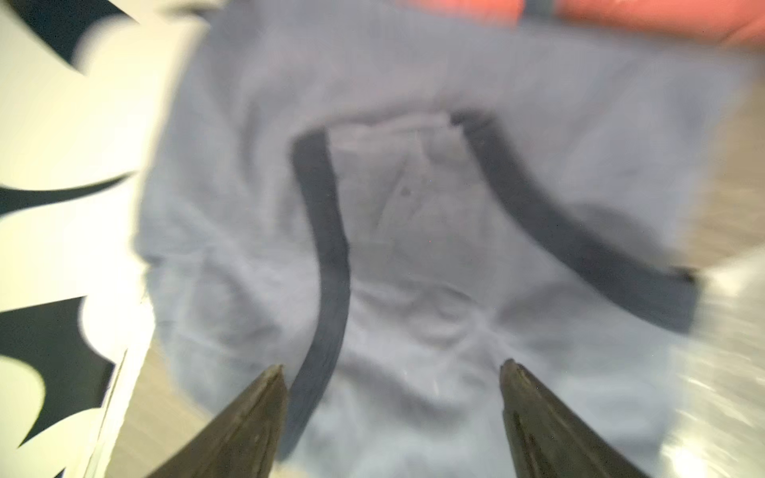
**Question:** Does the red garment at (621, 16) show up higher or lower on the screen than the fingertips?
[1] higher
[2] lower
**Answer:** 1

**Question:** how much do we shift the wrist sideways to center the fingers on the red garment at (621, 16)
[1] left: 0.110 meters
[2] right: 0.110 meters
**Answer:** 2

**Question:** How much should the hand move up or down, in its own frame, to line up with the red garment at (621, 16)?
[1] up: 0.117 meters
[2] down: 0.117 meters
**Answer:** 1

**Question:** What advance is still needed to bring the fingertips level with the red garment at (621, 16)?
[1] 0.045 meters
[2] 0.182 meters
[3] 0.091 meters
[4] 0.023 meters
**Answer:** 3

